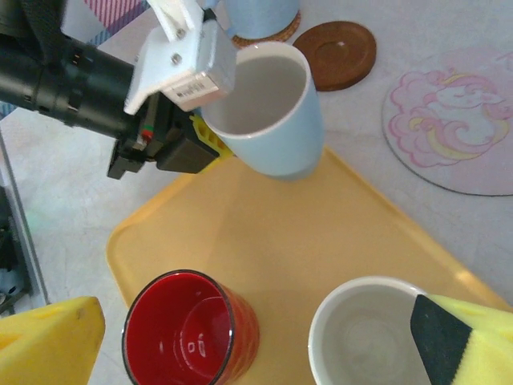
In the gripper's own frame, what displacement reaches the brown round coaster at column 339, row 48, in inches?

Right by 4.2 in, then up by 2.4 in, then forward by 14.6 in

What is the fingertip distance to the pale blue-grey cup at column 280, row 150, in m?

About 0.152 m

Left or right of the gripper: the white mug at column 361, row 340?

Right

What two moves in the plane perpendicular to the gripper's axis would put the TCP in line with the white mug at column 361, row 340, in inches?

Right by 3.4 in, then down by 5.9 in

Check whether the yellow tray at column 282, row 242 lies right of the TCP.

Yes

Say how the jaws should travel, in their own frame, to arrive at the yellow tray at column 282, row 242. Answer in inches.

Right by 1.1 in, then down by 4.4 in, then forward by 7.7 in

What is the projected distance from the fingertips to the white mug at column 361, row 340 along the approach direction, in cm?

About 11.0 cm

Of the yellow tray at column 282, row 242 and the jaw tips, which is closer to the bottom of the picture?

The jaw tips

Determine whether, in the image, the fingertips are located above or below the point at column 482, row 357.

Above

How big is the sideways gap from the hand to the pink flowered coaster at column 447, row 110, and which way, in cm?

Right by 20.2 cm

